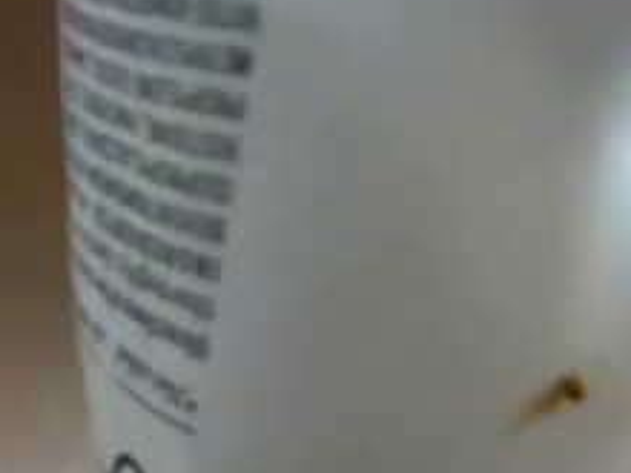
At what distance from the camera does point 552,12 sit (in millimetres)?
83

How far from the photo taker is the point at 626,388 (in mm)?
90

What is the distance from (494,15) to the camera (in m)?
0.083

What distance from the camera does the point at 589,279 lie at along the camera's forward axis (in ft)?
0.285

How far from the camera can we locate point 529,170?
85mm

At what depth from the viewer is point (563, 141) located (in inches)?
3.34

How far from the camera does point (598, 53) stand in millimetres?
83

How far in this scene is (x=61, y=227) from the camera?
0.424 feet

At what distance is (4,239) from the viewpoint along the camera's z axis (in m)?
0.136
